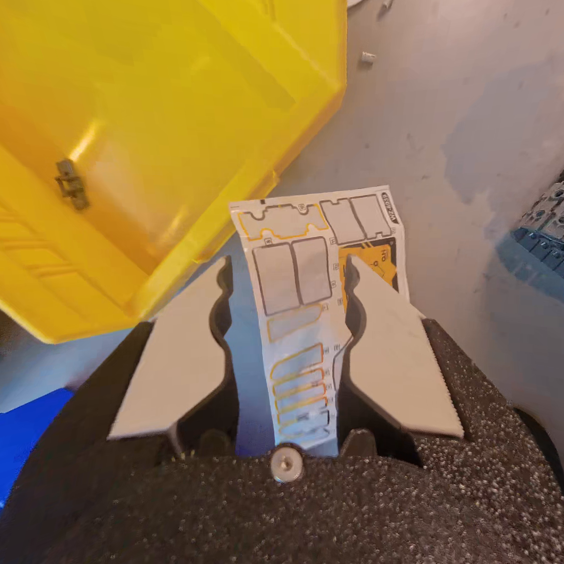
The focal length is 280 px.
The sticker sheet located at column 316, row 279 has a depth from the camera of 15.2cm.
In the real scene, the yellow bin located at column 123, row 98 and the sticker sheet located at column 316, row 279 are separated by 21.0cm, point to point.
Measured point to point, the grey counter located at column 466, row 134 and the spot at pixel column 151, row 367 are 25.3cm apart.
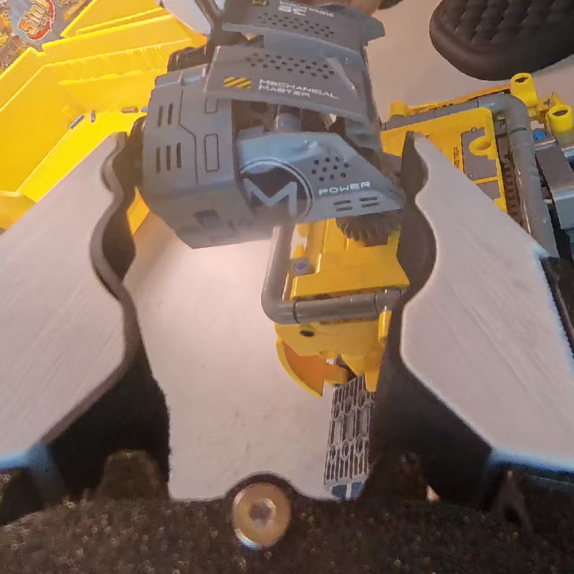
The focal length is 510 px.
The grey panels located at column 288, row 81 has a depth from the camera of 11.8cm.
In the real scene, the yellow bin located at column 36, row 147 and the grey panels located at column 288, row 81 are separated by 59.5cm, point to point.
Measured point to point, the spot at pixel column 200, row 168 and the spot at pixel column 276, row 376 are 20.2cm apart.
